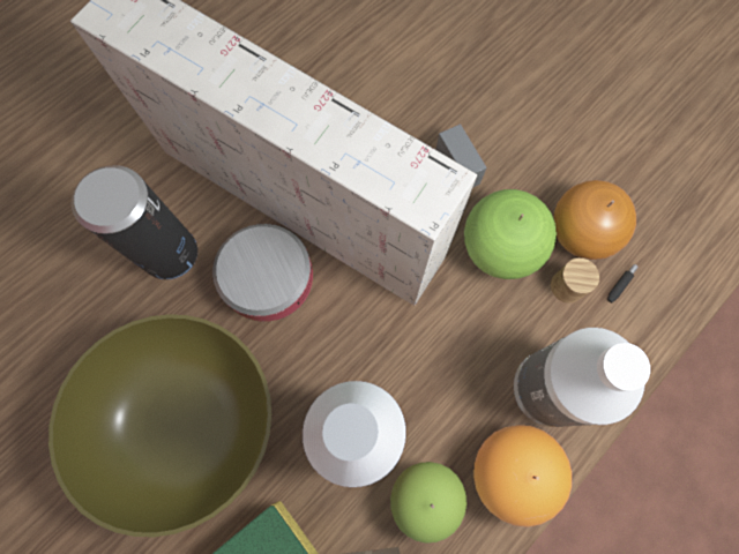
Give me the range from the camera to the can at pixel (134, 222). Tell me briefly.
The can at pixel (134, 222) sits about 427 mm away.
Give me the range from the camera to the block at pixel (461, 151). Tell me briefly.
The block at pixel (461, 151) sits about 542 mm away.
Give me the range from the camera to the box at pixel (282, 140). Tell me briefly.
The box at pixel (282, 140) sits about 379 mm away.
